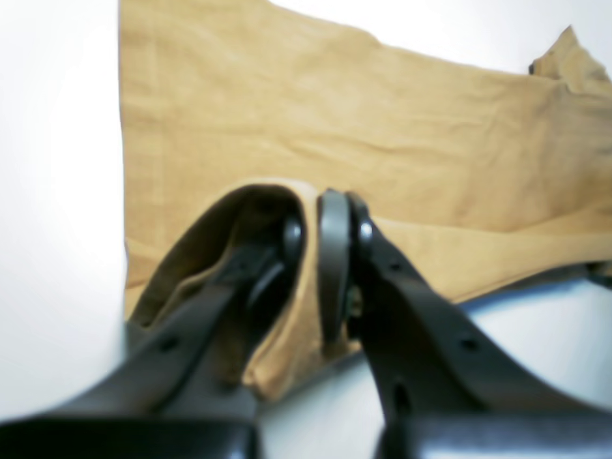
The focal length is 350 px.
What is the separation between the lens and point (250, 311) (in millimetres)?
88

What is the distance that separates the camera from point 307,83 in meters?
0.280

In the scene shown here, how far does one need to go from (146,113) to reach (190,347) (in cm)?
20.4

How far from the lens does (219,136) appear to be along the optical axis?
0.797ft

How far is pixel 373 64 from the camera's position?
0.310 metres

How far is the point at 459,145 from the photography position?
328 millimetres

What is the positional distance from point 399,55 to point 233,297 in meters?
0.316

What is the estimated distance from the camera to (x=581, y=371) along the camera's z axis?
321 millimetres

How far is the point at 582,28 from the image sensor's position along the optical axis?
474 millimetres

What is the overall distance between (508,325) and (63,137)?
35.5 cm

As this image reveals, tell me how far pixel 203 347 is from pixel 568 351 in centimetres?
38.3

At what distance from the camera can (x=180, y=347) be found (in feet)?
0.211

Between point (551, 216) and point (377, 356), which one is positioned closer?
point (377, 356)

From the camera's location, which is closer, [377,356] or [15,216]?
[377,356]

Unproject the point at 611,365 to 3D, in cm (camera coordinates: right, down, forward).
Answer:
(31.0, 13.8, 33.9)

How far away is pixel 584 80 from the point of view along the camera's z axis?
429 millimetres

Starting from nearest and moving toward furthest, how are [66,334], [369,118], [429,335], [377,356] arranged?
[429,335] < [377,356] < [66,334] < [369,118]

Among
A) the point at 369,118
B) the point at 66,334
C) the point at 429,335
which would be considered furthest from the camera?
the point at 369,118

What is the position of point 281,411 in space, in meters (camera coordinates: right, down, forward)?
(-0.015, 0.109, 0.210)

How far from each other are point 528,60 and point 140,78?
1.369 ft

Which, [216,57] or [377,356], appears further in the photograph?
[216,57]

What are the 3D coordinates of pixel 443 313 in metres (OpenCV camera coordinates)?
(0.028, 0.017, 0.071)

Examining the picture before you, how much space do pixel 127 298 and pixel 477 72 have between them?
0.374 m
